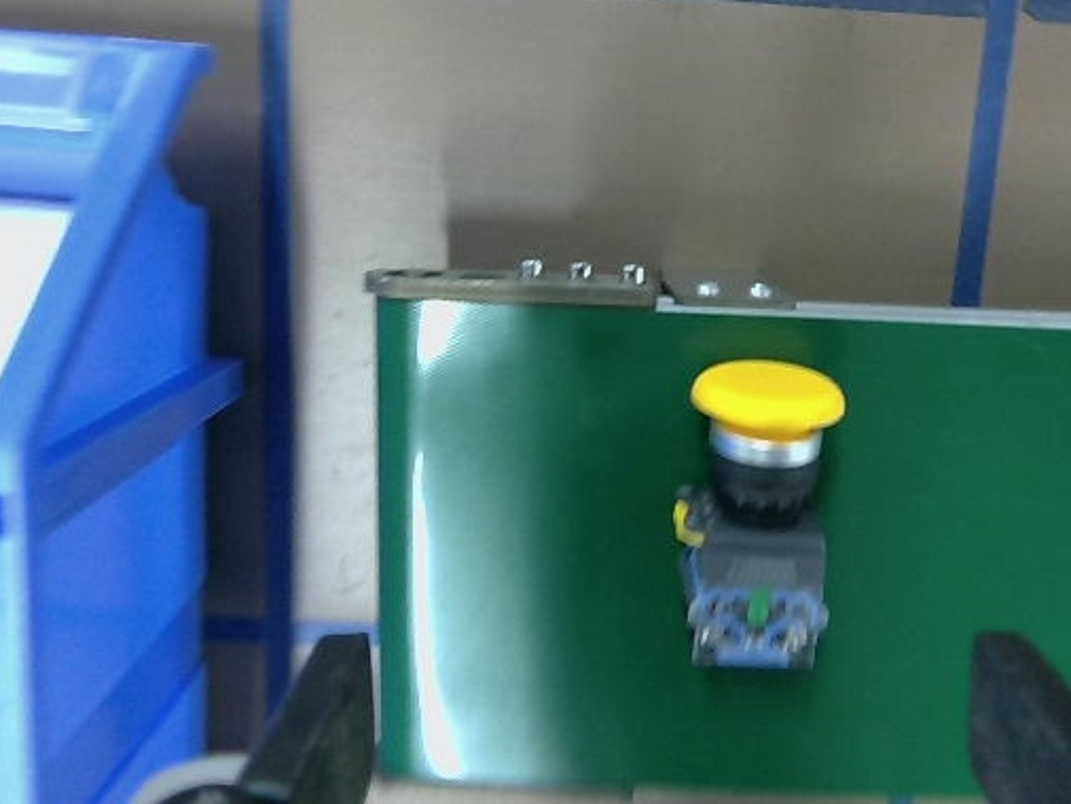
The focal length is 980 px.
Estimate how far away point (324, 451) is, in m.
0.351
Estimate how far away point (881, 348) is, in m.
0.273
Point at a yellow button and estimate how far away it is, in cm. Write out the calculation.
Position in the image: (771, 400)
Edge pixels: (693, 399), (843, 399)
Size in pixels = 843 - 693 = 150 px
True size ≈ 4.1 cm
Distance = focal length × true size / size in pixels = 980 × 4.1 / 150 = 26.8 cm
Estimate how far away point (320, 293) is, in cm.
34.1
